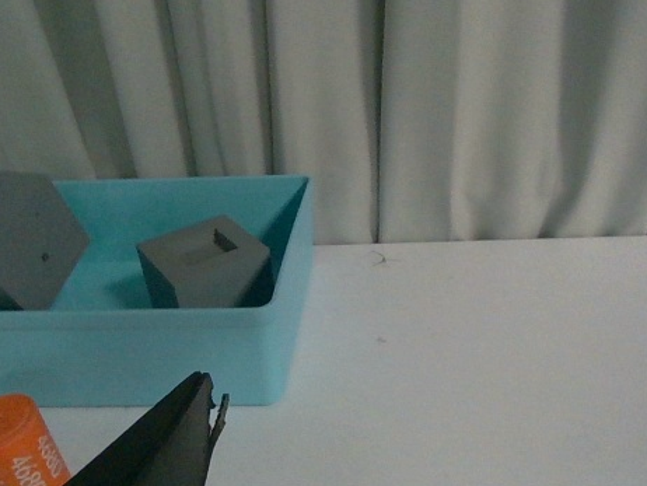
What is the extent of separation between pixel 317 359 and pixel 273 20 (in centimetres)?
31.7

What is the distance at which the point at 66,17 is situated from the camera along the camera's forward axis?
57.1 cm

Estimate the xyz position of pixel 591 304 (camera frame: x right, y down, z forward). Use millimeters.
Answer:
(270, 62, 539)

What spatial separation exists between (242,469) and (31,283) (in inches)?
9.41

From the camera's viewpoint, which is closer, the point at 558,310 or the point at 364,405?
the point at 364,405

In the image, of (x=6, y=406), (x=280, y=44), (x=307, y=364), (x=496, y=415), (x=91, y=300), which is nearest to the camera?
(x=6, y=406)

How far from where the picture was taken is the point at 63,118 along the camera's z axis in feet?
1.99

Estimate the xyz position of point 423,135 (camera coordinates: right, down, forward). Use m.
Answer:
(0.105, -0.113, 0.580)

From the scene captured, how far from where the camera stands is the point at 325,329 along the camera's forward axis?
0.54 metres

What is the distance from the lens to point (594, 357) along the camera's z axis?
1.565ft

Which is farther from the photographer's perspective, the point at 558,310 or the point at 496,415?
the point at 558,310

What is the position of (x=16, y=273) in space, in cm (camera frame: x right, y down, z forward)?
(-24.7, 2.5, 47.0)

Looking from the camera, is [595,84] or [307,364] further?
[595,84]

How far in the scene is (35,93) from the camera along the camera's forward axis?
0.59 metres

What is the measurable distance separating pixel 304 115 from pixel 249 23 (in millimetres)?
102

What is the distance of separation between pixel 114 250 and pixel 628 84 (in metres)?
0.59

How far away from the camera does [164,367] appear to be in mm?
438

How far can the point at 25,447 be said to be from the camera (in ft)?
1.15

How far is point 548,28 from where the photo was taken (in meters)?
0.54

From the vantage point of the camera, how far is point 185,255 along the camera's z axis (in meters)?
0.51

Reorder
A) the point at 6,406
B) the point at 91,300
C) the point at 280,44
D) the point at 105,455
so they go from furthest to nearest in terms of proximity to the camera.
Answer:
the point at 91,300 > the point at 280,44 > the point at 6,406 > the point at 105,455

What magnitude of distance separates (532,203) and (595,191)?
7.2 centimetres

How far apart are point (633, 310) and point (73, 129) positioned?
0.61m
